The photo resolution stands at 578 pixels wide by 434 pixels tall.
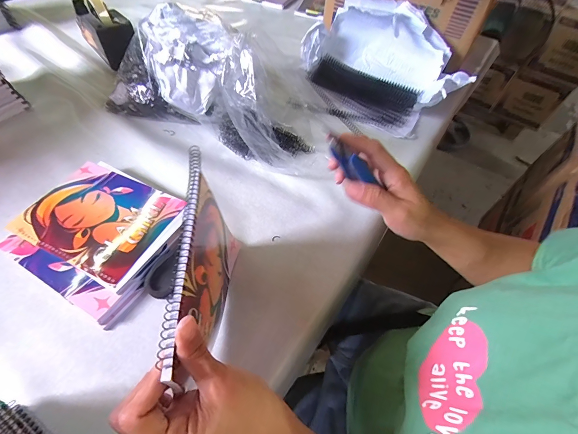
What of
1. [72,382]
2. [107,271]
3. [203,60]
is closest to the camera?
[72,382]

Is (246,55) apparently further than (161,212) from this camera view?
No

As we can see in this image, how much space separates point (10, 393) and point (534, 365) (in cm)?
48.0

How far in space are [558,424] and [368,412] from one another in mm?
247

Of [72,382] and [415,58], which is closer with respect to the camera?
[72,382]

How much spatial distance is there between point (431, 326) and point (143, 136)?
0.545 meters

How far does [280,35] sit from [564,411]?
95.0 centimetres

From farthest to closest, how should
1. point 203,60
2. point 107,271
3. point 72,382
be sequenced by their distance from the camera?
point 203,60
point 107,271
point 72,382

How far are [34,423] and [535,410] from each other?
0.426 meters

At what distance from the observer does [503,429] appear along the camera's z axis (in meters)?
0.193

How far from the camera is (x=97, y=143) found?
519 mm

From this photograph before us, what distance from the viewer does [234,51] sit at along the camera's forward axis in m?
0.351

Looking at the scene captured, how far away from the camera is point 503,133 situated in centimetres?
178.8

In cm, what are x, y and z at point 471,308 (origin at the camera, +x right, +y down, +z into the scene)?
(17.0, 8.5, 26.8)

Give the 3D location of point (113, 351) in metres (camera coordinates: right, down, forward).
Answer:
(-0.202, 0.155, 0.332)

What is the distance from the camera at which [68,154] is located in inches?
20.07

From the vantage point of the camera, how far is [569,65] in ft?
4.984

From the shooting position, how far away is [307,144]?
21.11 inches

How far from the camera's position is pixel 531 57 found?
4.484 feet

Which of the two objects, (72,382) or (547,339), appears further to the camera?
(72,382)

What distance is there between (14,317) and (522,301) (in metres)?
0.538

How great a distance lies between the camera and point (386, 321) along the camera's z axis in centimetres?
46.6

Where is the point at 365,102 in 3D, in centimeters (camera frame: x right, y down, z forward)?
(16.6, -24.7, 62.4)
